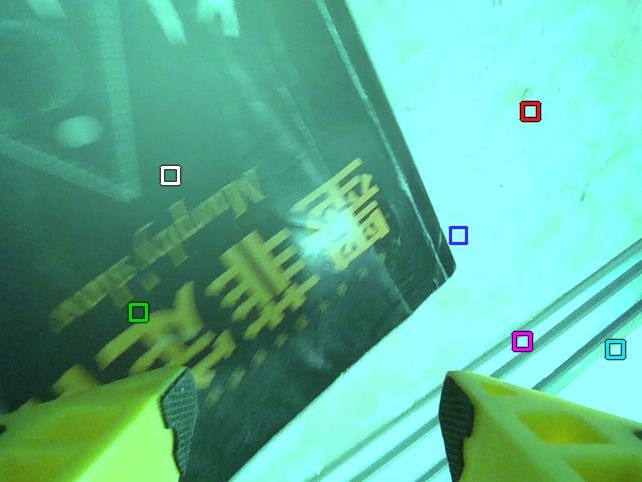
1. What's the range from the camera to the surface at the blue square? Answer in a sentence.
The surface at the blue square sits about 160 mm away.
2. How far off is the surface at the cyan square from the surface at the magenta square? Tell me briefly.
~93 mm
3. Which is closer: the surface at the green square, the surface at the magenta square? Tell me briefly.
The surface at the green square.
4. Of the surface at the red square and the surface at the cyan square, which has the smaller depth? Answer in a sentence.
The surface at the red square sits closer.
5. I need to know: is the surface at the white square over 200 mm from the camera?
no
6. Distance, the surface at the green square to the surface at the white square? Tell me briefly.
Around 35 mm.
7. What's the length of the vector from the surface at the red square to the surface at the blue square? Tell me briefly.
Around 59 mm, point to point.
